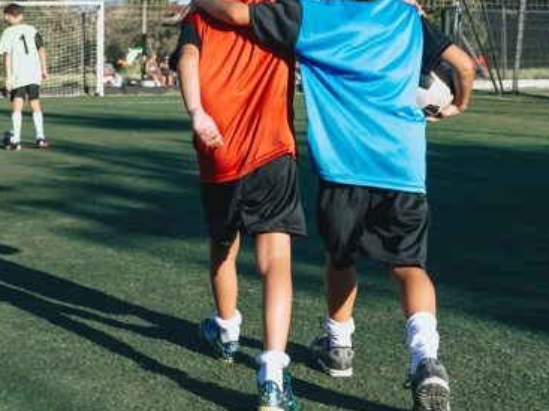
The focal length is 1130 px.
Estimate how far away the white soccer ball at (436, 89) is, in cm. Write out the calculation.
Edges: (437, 63), (437, 114)
True size ≈ 16.3 cm
Apparent size = 114 − 63 = 51 px
Depth = focal length × true size ÷ apparent size = 1130 × 16.3 ÷ 51 = 361.2 cm
